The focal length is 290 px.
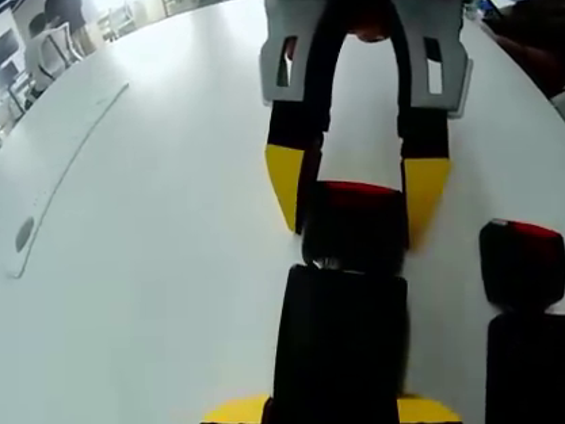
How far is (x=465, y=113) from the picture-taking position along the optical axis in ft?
0.680

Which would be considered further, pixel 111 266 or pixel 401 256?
pixel 111 266

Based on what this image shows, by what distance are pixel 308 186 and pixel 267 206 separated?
1.35 inches

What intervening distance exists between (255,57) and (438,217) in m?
0.271

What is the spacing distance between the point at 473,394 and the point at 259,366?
0.354 feet

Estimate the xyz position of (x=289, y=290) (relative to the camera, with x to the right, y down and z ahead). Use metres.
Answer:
(0.002, 0.031, 0.112)

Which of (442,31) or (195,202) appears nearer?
(442,31)

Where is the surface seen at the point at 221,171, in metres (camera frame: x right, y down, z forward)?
(-0.043, -0.029, 0.199)

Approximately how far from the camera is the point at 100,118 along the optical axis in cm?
30.4

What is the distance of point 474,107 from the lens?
212mm

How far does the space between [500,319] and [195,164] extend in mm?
216

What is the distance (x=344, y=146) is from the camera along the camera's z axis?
0.640ft

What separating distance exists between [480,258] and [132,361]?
0.210 meters

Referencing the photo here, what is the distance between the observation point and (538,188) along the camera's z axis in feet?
0.505

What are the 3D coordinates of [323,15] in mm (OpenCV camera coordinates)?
(15, -95, 113)

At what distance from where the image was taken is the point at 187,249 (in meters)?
0.167

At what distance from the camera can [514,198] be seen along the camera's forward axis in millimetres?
152

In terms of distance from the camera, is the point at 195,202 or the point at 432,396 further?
the point at 195,202

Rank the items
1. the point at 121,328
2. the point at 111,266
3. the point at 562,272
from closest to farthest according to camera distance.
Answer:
the point at 562,272, the point at 121,328, the point at 111,266

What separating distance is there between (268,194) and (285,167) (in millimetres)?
40

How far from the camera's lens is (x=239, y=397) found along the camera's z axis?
0.378ft

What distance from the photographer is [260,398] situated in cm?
9.5

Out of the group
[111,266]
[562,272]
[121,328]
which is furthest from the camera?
[111,266]
